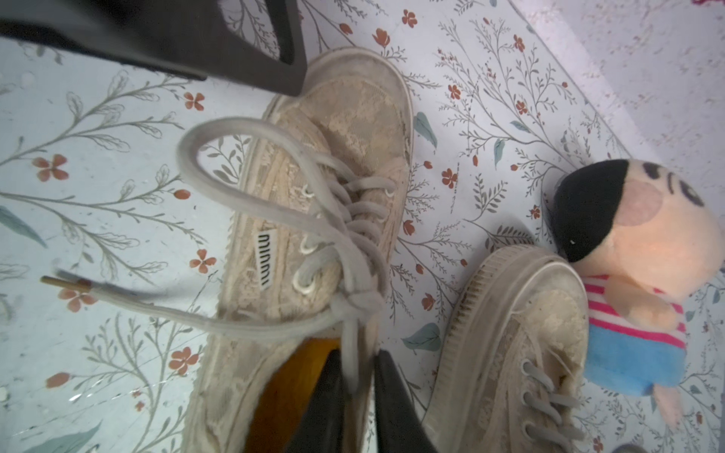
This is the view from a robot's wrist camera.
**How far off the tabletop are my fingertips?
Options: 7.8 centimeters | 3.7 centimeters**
7.8 centimeters

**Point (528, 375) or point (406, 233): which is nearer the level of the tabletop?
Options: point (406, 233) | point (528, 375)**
point (406, 233)

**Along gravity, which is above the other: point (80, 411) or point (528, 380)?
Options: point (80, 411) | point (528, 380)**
point (528, 380)

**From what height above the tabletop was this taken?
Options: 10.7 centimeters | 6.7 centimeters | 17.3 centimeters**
17.3 centimeters

